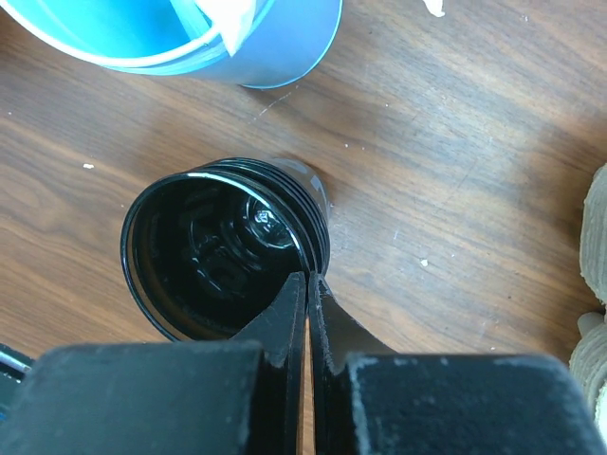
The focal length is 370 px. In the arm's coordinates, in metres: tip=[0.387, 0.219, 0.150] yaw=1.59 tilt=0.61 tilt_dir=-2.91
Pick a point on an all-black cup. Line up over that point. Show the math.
All-black cup: at (215, 236)
Going straight down, the gripper lands at: (315, 258)
Error right in the image ≈ -0.061 m
Error up in the image ≈ -0.001 m
Image right, in the arm's axes = (cos(yaw), sin(yaw)) = (cos(1.59), sin(1.59)) = (-0.019, 1.000)
Image up, in the arm's axes = (-sin(yaw), cos(yaw)) = (-1.000, -0.019)
Move = error right * image right + error up * image up = -0.061 * (-0.019, 1.000) + (-0.001) * (-1.000, -0.019) = (0.002, -0.061) m
Target = tip + move = (0.387, 0.219) + (0.002, -0.061) = (0.389, 0.158) m
Length of the move = sqrt(0.002^2 + (-0.061)^2) = 0.061 m
Lined up already (within 0.02 m)? 0.061 >= 0.02, so no
